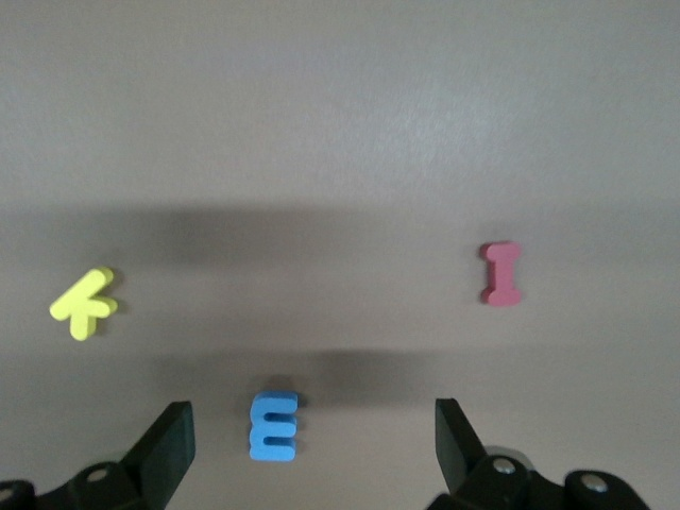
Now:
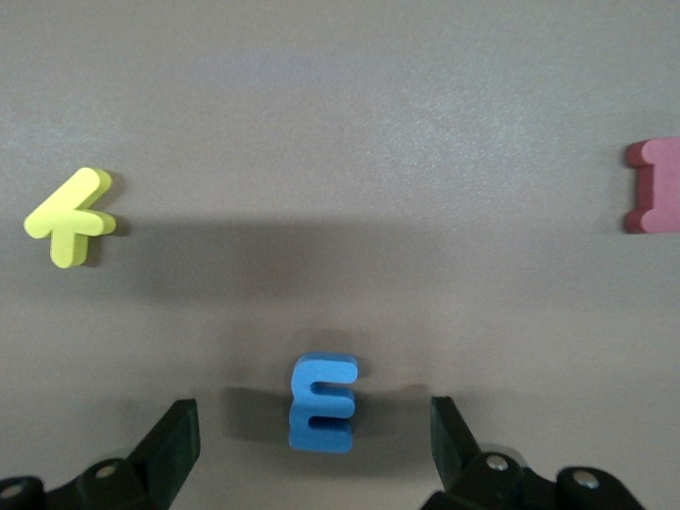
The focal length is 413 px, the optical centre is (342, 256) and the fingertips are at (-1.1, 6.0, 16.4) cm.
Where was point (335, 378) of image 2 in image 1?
[281, 409]
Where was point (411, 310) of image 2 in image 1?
[336, 360]
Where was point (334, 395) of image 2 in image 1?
[281, 422]
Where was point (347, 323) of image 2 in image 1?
[290, 370]
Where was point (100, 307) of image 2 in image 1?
[107, 365]
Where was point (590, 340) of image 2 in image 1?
[462, 377]
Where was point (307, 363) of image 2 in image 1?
[261, 400]
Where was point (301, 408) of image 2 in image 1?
[257, 431]
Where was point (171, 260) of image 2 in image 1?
[160, 330]
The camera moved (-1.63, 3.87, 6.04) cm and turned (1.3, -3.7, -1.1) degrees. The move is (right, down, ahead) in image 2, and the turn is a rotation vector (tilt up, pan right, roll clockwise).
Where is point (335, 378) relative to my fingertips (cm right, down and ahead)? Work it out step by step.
In image 1: (281, 409)
Lens distortion: small
Corrected for the turn = (281, 409) rotated by (-1.3, 3.7, 1.1) degrees = (305, 418)
Shift in y = 418 - 378 = 40 px
Pixels from centre = 418 - 256 = 162 px
Depth = (focal length × move down - pixels from centre × move ahead) / shift = (413 × 3.87 - 162 × 6.04) / 40 = (1598.31 - 978.48) / 40 = 619.83 / 40 = 15.5 cm
Right of the camera = (x - centre x) × depth / focal length = (335 - 342) × 15.5 / 413 = -0.3 cm
Down from the camera = (y - centre y) × depth / focal length = (378 - 256) × 15.5 / 413 = 4.6 cm
From the fingertips = (right, down, depth) - fingertips = (-0.3, 4.6, 15.5) - (-1.1, 6.0, 16.4) = (0.8, -1.4, -0.9) cm
Between the fingers? maybe
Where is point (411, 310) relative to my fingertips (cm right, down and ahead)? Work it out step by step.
In image 1: (336, 360)
Lens distortion: small
Corrected for the turn = (336, 360) rotated by (-1.3, 3.7, 1.1) degrees = (361, 370)
Shift in y = 370 - 310 = 60 px
Pixels from centre = 370 - 256 = 114 px
Depth = (focal length × move down - pixels from centre × move ahead) / shift = (413 × 3.87 - 114 × 6.04) / 60 = (1598.31 - 688.56) / 60 = 909.75 / 60 = 15.2 cm
Right of the camera = (x - centre x) × depth / focal length = (411 - 342) × 15.2 / 413 = 2.5 cm
Down from the camera = (y - centre y) × depth / focal length = (310 - 256) × 15.2 / 413 = 2.0 cm
From the fingertips = (right, down, depth) - fingertips = (2.5, 2.0, 15.2) - (-1.1, 6.0, 16.4) = (3.6, -4.0, -1.2) cm
Between the fingers? no
